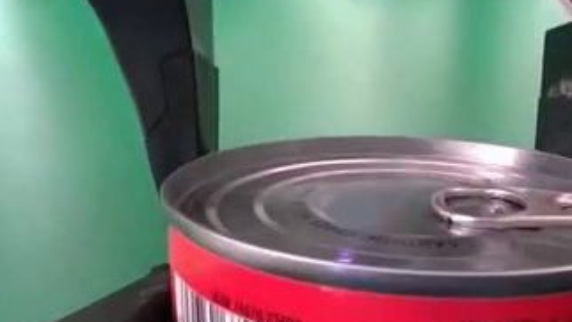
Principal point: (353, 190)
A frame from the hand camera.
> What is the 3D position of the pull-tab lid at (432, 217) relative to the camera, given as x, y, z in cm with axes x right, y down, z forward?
(1.3, 0.4, 9.1)
